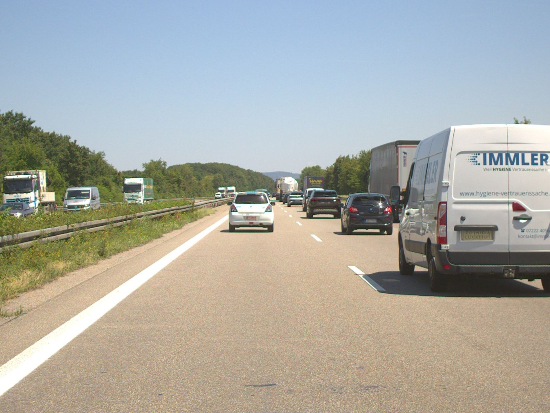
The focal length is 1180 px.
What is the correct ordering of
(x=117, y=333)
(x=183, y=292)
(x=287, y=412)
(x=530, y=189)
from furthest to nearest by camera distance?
(x=183, y=292), (x=530, y=189), (x=117, y=333), (x=287, y=412)

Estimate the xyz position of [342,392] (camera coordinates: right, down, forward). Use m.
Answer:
(0.50, 1.37, 8.79)

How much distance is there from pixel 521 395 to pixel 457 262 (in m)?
7.54

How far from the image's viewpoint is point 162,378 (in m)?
9.35

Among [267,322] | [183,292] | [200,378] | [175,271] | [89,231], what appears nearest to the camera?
[200,378]

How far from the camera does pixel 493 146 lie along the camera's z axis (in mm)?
15740

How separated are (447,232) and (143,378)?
8.65 m

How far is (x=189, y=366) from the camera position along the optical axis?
998 cm

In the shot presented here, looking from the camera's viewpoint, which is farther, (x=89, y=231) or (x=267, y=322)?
(x=89, y=231)

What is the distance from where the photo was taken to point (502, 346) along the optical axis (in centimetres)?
1135

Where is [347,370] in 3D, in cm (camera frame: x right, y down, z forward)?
(60, 135, 982)

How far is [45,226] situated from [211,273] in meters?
4.53

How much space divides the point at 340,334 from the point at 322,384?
9.32ft

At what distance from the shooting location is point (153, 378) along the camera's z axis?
927 cm

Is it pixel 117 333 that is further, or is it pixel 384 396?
pixel 117 333

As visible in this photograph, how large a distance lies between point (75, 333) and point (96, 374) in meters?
2.80

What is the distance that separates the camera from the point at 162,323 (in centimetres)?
1311

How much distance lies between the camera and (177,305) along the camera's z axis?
15117 mm

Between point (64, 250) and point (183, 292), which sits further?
point (64, 250)

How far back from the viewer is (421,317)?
13841 mm

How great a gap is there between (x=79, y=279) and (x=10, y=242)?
177 centimetres

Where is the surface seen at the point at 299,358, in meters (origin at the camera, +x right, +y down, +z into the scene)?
(0.22, 1.34, 10.46)

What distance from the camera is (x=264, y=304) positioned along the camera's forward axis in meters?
15.3
